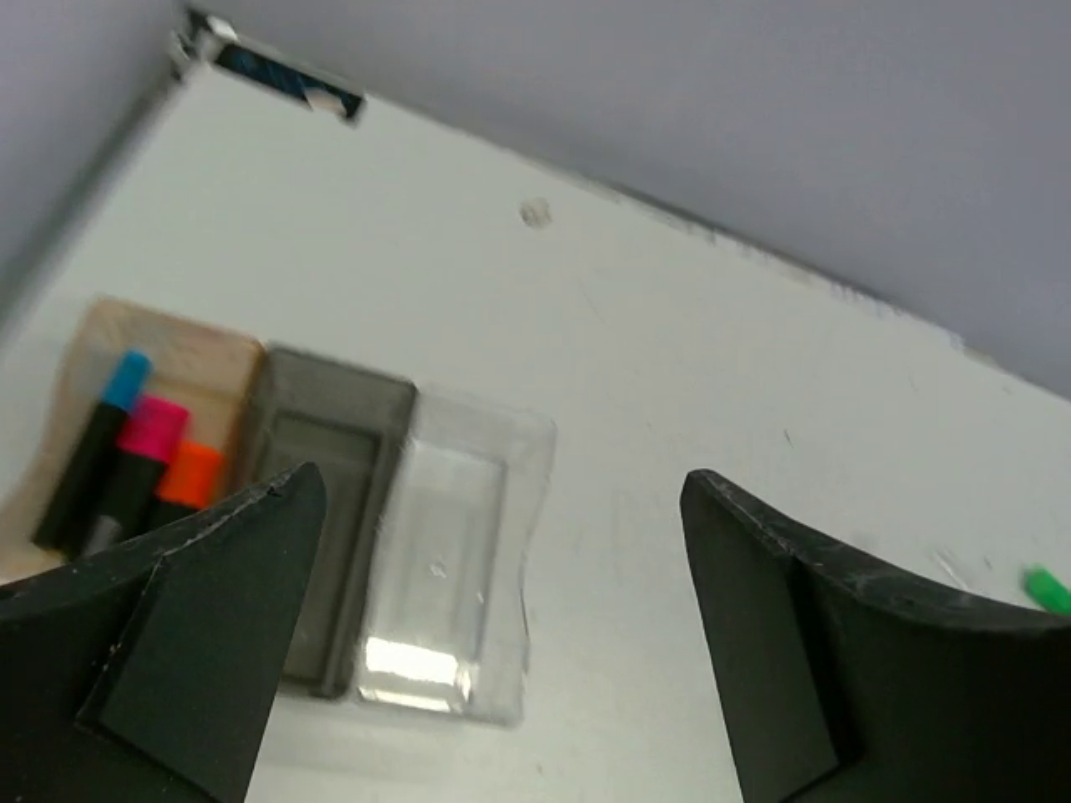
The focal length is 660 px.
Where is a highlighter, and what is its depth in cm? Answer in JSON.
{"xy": [64, 519], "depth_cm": 30.6}
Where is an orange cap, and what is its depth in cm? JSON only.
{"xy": [188, 484], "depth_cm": 33.5}
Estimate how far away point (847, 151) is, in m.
0.517
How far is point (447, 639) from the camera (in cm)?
36.8
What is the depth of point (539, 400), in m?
0.452
